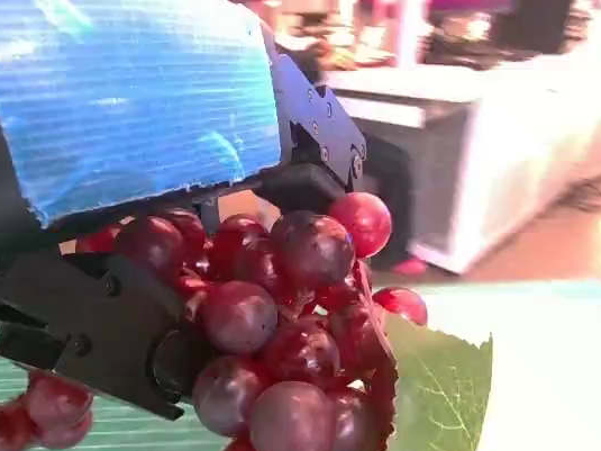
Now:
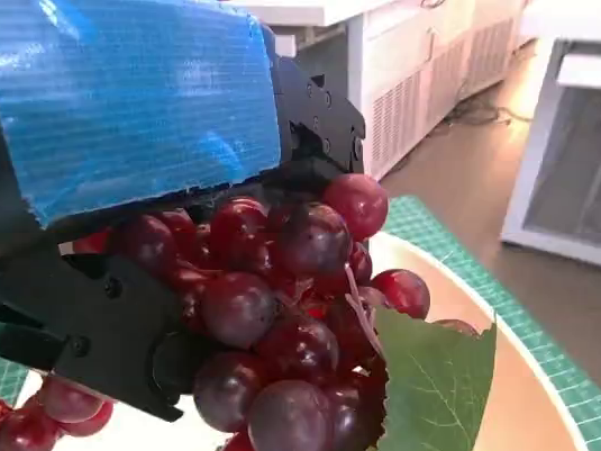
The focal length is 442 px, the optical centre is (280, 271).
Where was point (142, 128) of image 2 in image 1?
moved
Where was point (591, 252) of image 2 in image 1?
out of view
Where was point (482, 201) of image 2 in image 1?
hidden
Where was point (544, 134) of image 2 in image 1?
out of view
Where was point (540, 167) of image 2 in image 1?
out of view
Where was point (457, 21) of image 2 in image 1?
[575, 108]
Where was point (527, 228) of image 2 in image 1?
out of view
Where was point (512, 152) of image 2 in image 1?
out of view
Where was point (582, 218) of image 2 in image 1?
out of view
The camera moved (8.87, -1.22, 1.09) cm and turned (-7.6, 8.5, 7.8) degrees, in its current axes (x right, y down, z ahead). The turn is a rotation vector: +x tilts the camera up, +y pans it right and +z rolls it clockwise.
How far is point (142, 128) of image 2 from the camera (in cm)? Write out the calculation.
Same point in image 1: it moved, so can't triangulate
Depth ≈ 6.2 cm
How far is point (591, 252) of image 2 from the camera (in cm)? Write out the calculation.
Same point in image 1: out of view, so can't triangulate
Depth ≈ 132.9 cm
